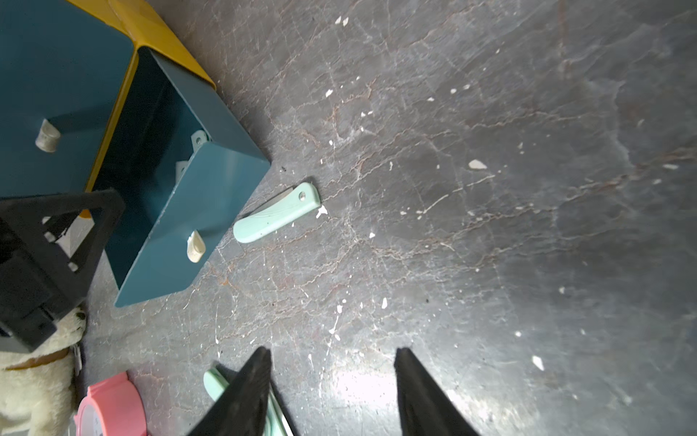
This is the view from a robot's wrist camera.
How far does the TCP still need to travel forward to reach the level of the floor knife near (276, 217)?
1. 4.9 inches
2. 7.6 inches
1. 4.9 inches
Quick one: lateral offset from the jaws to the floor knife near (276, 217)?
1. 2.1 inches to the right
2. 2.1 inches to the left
2. 2.1 inches to the left
